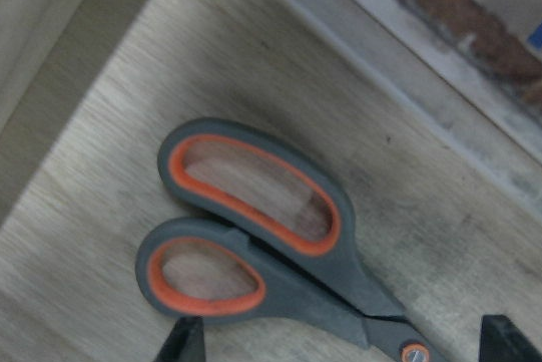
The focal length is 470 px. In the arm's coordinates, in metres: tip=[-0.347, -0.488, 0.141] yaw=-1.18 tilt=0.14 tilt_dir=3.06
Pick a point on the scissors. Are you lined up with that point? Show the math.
Scissors: pixel (326, 296)
Going straight down, the gripper lands at: (342, 300)
Offset right in the image ≈ -0.007 m
Offset up in the image ≈ 0.002 m
Image right, in the arm's axes = (cos(yaw), sin(yaw)) = (cos(-1.18), sin(-1.18)) = (0.381, -0.925)
Image up, in the arm's axes = (-sin(yaw), cos(yaw)) = (0.925, 0.381)
Move = offset right × image right + offset up × image up = -0.007 × (0.381, -0.925) + 0.002 × (0.925, 0.381) = (-0.001, 0.007) m
Goal = tip + move = (-0.347, -0.488) + (-0.001, 0.007) = (-0.348, -0.481) m
Distance to move = √((-0.001)² + 0.007²) = 0.007 m
Lined up (within 0.02 m)? 0.007 < 0.02, so yes
